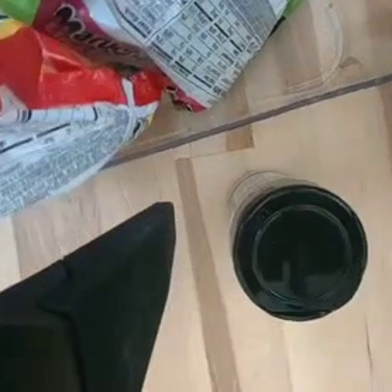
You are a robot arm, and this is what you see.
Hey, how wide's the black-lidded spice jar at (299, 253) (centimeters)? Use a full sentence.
The physical width of the black-lidded spice jar at (299, 253) comes out to 4.5cm.
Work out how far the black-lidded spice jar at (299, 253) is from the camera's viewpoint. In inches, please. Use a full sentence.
Seen from the camera, the black-lidded spice jar at (299, 253) lies at a depth of 5.8in.
